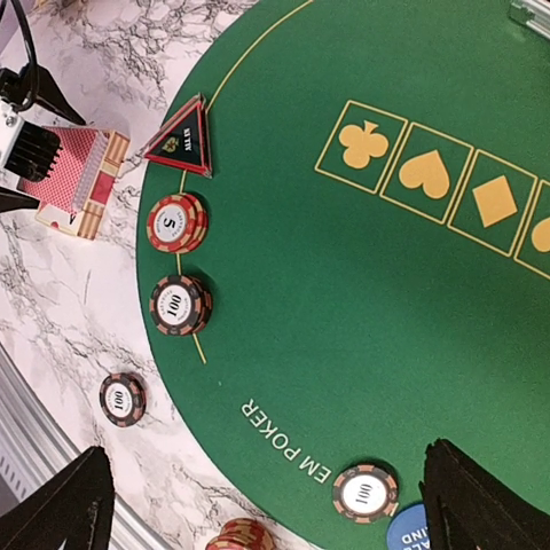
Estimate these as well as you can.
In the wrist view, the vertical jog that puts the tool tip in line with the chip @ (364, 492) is 0.119 m down.
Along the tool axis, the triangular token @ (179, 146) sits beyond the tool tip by 0.230 m.
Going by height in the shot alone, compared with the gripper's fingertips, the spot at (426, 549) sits lower.
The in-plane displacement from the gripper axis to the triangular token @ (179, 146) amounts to 0.064 m to the left and 0.050 m up.
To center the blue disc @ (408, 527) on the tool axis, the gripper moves 0.086 m to the right and 0.137 m down.
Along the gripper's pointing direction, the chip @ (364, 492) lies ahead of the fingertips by 0.065 m.
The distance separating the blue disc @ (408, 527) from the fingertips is 0.168 m.
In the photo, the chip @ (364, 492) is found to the right of the gripper.
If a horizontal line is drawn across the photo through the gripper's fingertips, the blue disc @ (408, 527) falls below it.
